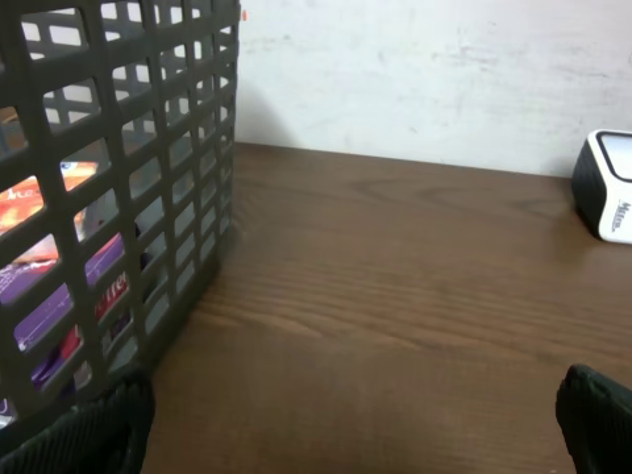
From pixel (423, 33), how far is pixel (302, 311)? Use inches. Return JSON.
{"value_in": 14.8}
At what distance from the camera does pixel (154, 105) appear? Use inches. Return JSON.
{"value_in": 8.7}
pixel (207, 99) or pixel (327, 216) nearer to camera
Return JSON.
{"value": "pixel (207, 99)"}
